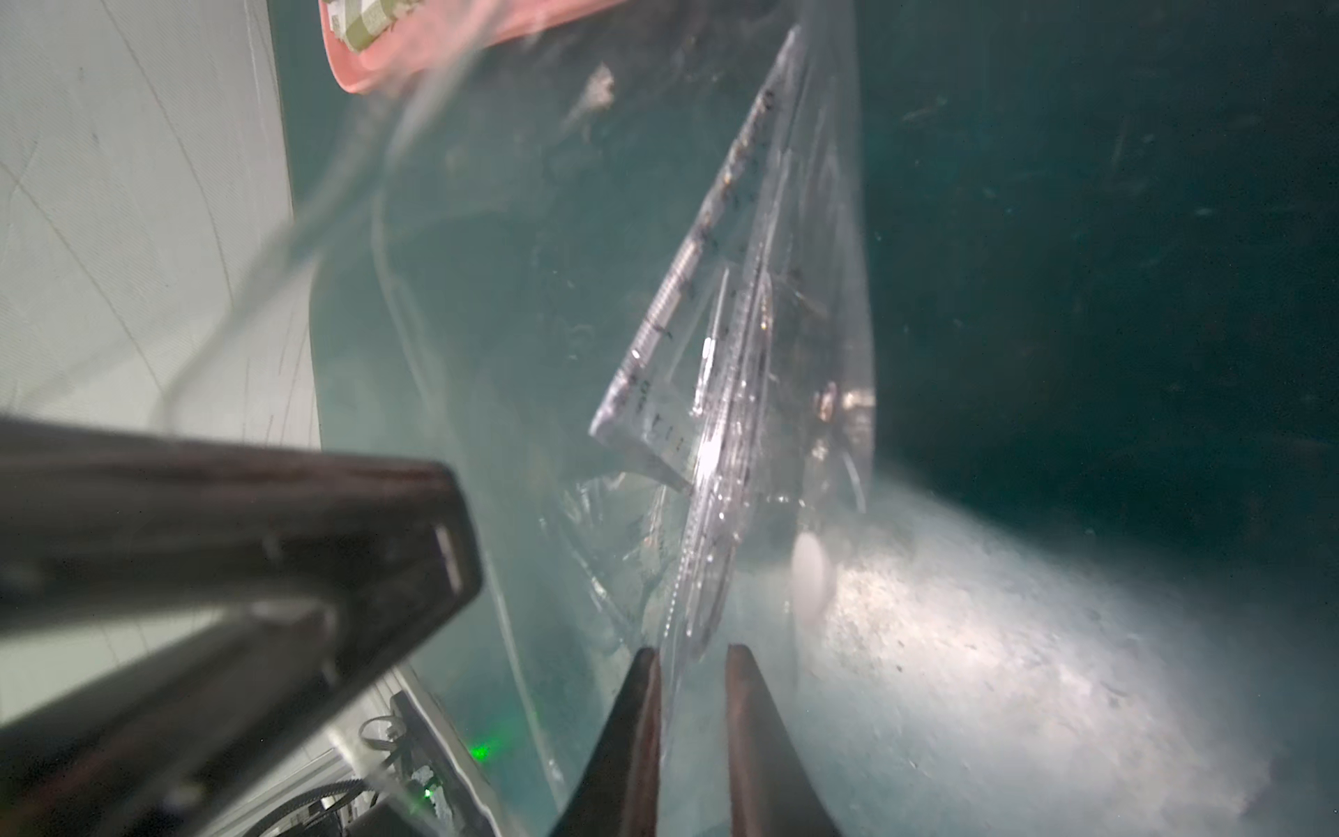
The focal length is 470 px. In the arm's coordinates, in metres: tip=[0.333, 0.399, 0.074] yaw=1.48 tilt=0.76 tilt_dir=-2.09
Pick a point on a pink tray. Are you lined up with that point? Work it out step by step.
Pink tray: at (411, 44)
Going straight down, the gripper lands at: (818, 562)
Offset right in the picture: about -0.218 m
Offset up in the picture: about 0.192 m
Picture right, in the arm's axes = (cos(yaw), sin(yaw)) = (cos(1.48), sin(1.48)) = (0.091, 0.996)
Picture up, in the arm's axes = (-sin(yaw), cos(yaw)) = (-0.996, 0.091)
Move = offset right * picture right + offset up * picture up = -0.218 * (0.091, 0.996) + 0.192 * (-0.996, 0.091) = (-0.211, -0.200) m
New position = tip + move = (0.333, 0.399) + (-0.211, -0.200) = (0.122, 0.199) m
Length of the move = sqrt((-0.211)^2 + (-0.200)^2) = 0.291 m
Lined up (within 0.02 m)? 0.291 >= 0.02, so no
